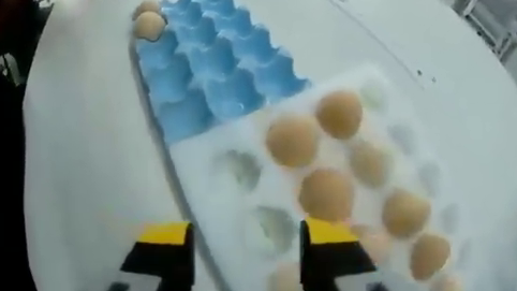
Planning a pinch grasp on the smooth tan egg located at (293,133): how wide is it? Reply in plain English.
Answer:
It's about 4.0 cm across.
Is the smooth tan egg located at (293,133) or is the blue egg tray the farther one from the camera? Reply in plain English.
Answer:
the blue egg tray
